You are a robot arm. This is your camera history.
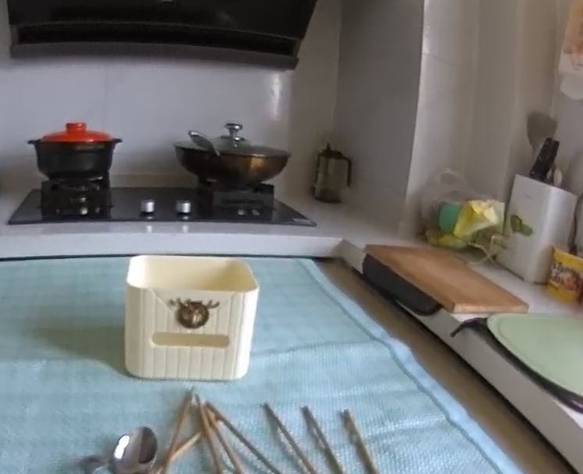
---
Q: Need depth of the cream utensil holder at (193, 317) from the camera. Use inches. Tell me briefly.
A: Around 22.0 inches.
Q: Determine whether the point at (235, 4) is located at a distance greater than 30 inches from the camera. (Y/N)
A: Y
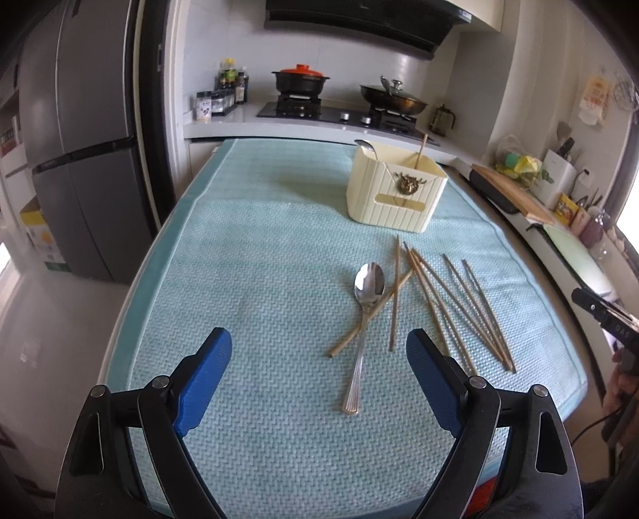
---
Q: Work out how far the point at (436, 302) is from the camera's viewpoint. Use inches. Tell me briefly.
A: It's about 12.7 inches away.
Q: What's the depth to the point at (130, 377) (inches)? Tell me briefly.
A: 7.3 inches, roughly.
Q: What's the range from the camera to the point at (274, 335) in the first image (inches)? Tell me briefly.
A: I'd say 29.5 inches.
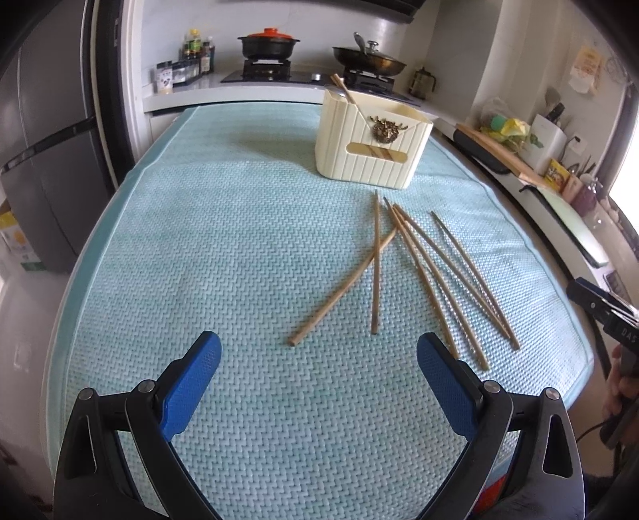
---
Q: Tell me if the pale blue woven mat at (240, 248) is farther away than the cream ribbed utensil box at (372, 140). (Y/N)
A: N
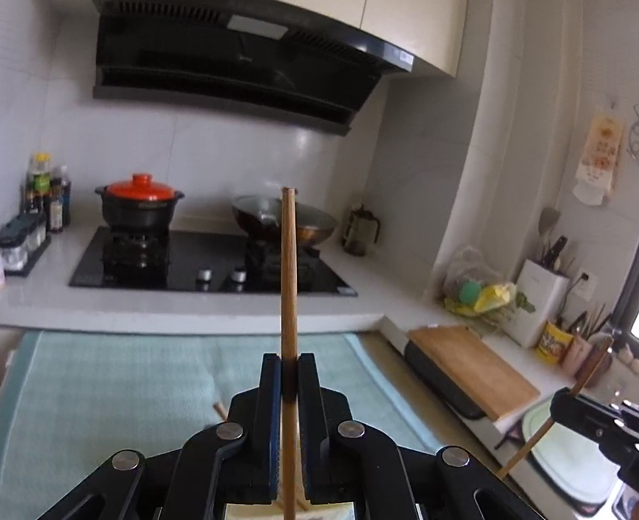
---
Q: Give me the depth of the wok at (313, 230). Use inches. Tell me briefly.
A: 36.1 inches, roughly.
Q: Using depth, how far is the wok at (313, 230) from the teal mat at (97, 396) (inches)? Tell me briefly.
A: I get 26.2 inches.
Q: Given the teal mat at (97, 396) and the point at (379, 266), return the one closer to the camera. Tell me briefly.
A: That's the teal mat at (97, 396).
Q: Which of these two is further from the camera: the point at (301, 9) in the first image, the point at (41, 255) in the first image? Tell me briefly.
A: The point at (301, 9) in the first image is farther.
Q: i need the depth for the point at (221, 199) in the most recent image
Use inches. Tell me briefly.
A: Somewhere near 45.9 inches.
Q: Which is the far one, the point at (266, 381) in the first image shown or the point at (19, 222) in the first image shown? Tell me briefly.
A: The point at (19, 222) in the first image shown, by depth.
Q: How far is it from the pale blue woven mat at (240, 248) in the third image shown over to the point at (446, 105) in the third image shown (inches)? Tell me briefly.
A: It comes to 48.6 inches.
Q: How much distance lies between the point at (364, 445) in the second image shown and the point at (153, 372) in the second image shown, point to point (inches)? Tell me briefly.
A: That's roughly 8.8 inches.
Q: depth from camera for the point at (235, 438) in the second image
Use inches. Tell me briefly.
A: It's 6.9 inches away.
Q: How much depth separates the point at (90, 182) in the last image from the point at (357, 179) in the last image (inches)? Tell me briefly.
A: Roughly 17.2 inches farther from the camera.
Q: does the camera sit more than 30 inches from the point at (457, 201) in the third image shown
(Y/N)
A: N
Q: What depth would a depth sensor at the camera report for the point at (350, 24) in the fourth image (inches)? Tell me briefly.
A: The point at (350, 24) in the fourth image sits about 28.9 inches away.
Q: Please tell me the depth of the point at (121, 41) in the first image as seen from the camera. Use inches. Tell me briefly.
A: The point at (121, 41) in the first image sits about 50.8 inches away.
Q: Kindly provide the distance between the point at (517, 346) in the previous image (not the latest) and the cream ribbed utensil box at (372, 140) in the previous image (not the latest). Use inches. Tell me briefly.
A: That's roughly 13.2 inches.
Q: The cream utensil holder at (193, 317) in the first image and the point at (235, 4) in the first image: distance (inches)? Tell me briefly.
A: About 43.2 inches apart.
